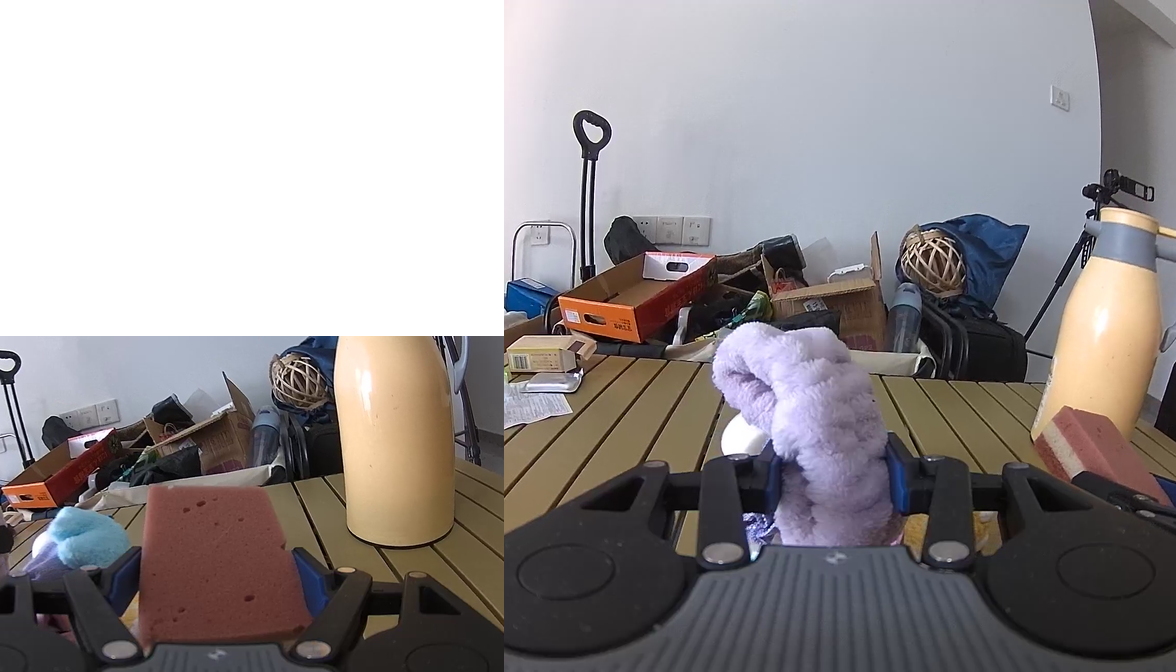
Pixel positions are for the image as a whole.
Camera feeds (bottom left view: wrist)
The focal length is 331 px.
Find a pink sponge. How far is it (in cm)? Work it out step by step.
Pixel: (218, 555)
Endpoints: (140, 568), (293, 559)
Size in the image = sqrt((293 - 140)^2 + (568 - 559)^2) = 153 px
Actual size: about 6.0 cm
Depth = focal length * actual size / size in the image = 331 * 6.0 / 153 = 13.0 cm
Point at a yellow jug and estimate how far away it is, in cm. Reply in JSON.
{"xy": [395, 405], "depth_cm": 28.2}
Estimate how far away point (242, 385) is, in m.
1.15
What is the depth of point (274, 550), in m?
0.13
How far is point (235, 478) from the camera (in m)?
0.68
